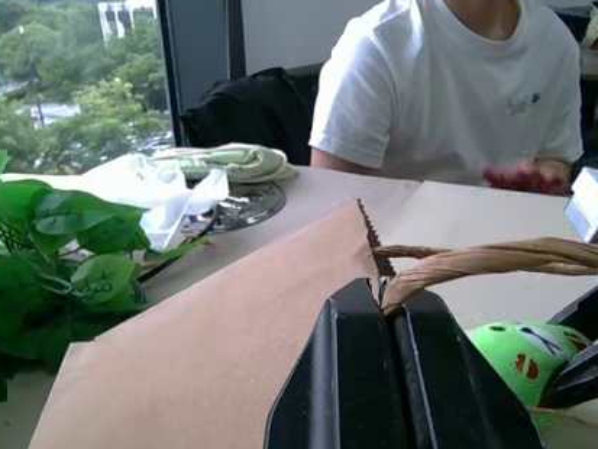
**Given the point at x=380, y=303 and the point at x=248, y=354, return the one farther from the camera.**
the point at x=248, y=354

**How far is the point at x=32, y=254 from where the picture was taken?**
approximately 405 mm

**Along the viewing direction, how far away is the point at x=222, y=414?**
approximately 131 mm

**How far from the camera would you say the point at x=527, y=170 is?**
approximately 894 mm

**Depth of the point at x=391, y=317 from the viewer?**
approximately 78 mm

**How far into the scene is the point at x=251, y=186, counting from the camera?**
approximately 673 mm

